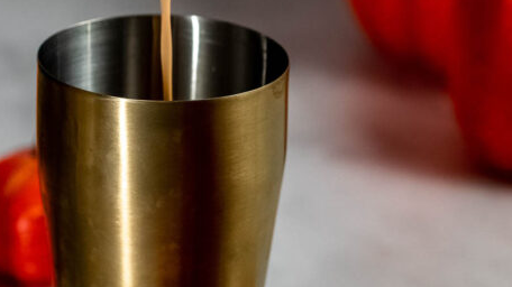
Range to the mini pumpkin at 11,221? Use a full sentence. The range from the camera to the mini pumpkin at 11,221 is 32.9 in.
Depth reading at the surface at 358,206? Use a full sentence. The surface at 358,206 sits 37.3 in from the camera.
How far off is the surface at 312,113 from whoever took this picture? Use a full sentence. The z-distance from the camera to the surface at 312,113 is 41.9 in.
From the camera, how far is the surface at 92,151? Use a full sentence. The distance between the lens and the surface at 92,151 is 26.3 in.
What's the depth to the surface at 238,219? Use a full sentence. The camera sees the surface at 238,219 at a depth of 26.8 in.
